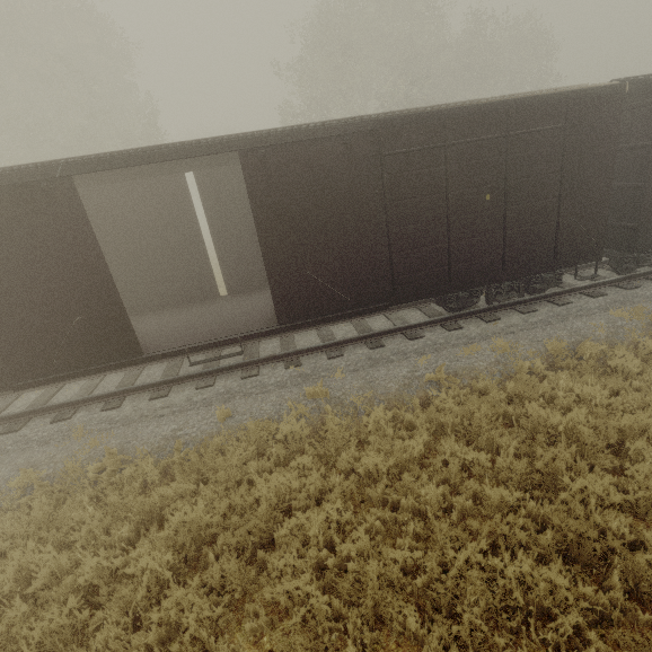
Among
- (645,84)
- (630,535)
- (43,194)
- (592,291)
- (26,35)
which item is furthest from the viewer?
(26,35)

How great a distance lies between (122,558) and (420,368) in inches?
241

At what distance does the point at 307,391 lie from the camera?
7.44 m

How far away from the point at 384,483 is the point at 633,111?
9904mm

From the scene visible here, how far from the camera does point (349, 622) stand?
13.0 feet

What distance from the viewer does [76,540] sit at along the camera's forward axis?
225 inches

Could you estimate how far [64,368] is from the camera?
722cm

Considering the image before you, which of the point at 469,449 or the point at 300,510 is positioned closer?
the point at 300,510

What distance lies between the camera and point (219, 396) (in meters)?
8.04

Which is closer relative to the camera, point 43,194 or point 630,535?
point 630,535

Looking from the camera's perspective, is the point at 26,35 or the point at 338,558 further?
the point at 26,35

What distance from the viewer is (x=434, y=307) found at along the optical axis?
34.8 feet

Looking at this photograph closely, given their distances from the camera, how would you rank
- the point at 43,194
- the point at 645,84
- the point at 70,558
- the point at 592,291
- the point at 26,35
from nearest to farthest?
1. the point at 70,558
2. the point at 43,194
3. the point at 645,84
4. the point at 592,291
5. the point at 26,35

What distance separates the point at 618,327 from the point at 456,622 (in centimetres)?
752

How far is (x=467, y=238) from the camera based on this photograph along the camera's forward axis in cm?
780

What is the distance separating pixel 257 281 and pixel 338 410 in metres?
5.11

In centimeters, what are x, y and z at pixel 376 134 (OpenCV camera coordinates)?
(94, -356, 677)

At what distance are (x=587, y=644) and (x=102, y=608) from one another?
18.6 feet

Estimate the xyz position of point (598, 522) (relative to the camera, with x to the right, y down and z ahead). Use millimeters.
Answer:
(3242, 2343, 4153)

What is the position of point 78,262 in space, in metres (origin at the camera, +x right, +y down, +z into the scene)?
(-4.42, -1.13, 6.62)

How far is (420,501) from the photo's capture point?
5.10m

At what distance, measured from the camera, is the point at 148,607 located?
4485mm

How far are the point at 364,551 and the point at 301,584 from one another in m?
0.98
